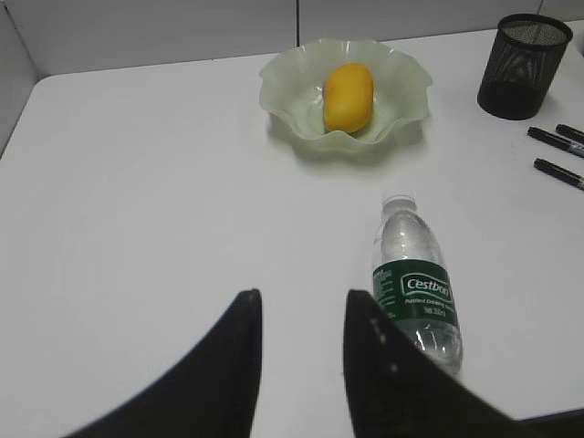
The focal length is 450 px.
lateral delta fingertips to the bottle located at (412, 291)
Measure in centimeters.
=> 8.9 cm right
If I'm looking through this camera, how far away is the bottle located at (412, 291)? Measure in centimeters.
=> approximately 34.3 cm
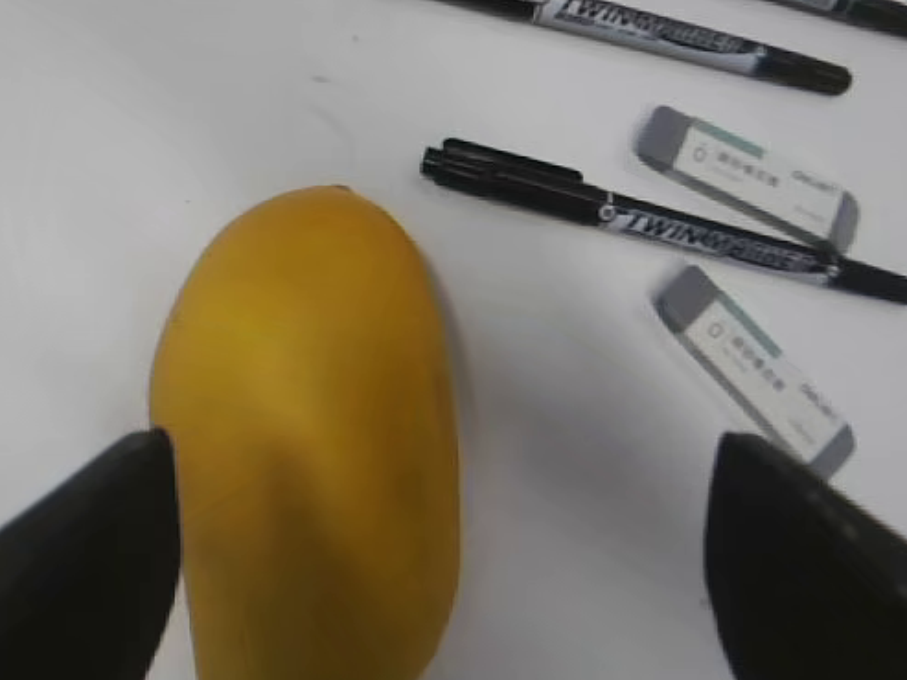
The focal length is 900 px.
lateral delta fingertips to the smooth yellow-orange oblong mango located at (302, 385)
Measure in centimeters.
=> 2.4 cm left
If I'm looking through this camera, how far away is the smooth yellow-orange oblong mango located at (302, 385)? Measure in centimeters.
=> approximately 16.6 cm
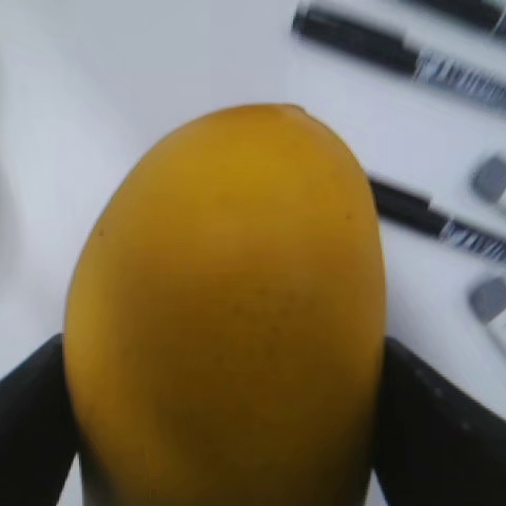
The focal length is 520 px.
If I'm looking through this camera, how far away is the mango located at (226, 311)? Measure in centimeters.
=> approximately 8.1 cm
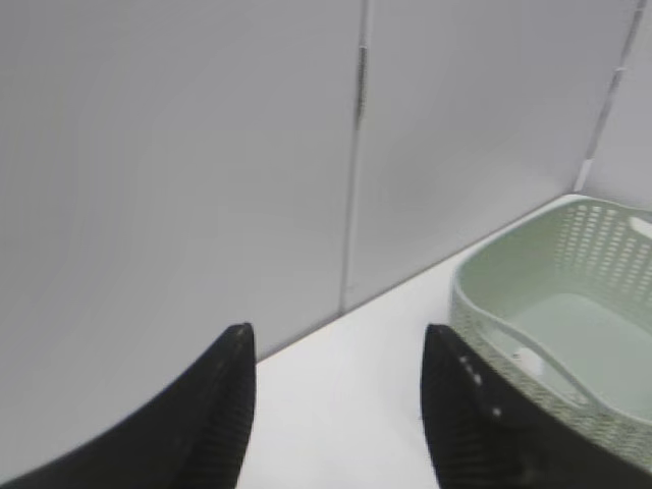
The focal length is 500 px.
If I'm looking through this camera, how far away is the pale green basket located at (557, 287)? Measure in centimeters.
=> approximately 44.6 cm
